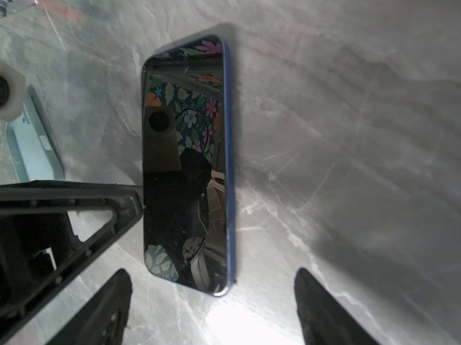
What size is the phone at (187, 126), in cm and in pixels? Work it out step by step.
Physical span ~ 15.7 cm
Opposite edges: (186, 40), (189, 286)
Span in the image = sqrt((189 - 186)**2 + (286 - 40)**2) = 246 px
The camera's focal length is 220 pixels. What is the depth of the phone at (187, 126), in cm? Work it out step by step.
Depth = focal length * physical span / span in the image = 220 * 15.7 / 246 = 14.0 cm
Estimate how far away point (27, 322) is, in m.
0.10
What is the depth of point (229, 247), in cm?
13.0
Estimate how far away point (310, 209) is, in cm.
11.5
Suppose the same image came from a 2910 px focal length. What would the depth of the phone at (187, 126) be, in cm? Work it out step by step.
Depth = focal length * physical span / span in the image = 2910 * 15.7 / 246 = 185.7 cm
